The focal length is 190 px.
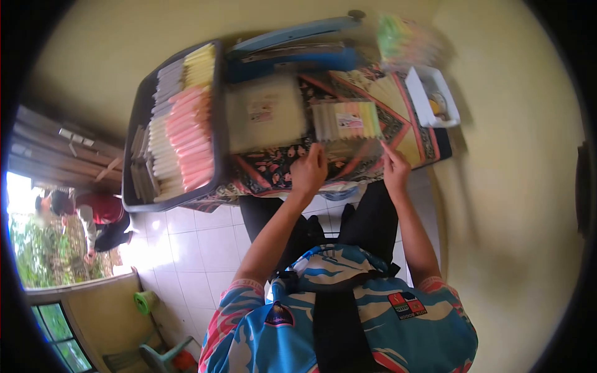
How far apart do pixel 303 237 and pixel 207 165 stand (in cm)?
58.8

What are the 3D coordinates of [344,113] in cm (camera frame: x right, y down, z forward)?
(11.9, -19.8, 46.9)

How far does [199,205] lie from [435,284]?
0.768 m

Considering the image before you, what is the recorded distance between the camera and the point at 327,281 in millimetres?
342

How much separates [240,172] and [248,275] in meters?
0.264

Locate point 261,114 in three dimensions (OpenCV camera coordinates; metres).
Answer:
(-0.109, -0.212, 0.511)

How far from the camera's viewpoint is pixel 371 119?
0.463 meters

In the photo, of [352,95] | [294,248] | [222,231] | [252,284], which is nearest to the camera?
[252,284]

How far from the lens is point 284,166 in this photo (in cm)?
49.3

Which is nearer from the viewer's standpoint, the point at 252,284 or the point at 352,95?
the point at 252,284

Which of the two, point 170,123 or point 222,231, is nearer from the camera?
point 170,123

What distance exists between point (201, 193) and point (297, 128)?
0.974 feet

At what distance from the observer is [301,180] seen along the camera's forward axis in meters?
0.431

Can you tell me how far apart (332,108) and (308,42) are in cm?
21.8

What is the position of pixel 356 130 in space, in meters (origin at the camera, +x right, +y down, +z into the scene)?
(0.146, -0.149, 0.464)

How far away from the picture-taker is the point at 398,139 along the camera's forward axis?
0.481 m

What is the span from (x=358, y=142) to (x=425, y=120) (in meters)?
0.228

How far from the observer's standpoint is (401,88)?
50.1cm

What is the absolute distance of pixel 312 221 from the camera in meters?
1.027

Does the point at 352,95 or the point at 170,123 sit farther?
the point at 352,95

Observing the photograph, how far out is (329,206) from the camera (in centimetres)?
116.7

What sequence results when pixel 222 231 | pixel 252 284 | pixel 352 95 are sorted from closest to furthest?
1. pixel 252 284
2. pixel 352 95
3. pixel 222 231

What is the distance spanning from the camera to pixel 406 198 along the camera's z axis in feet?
1.375
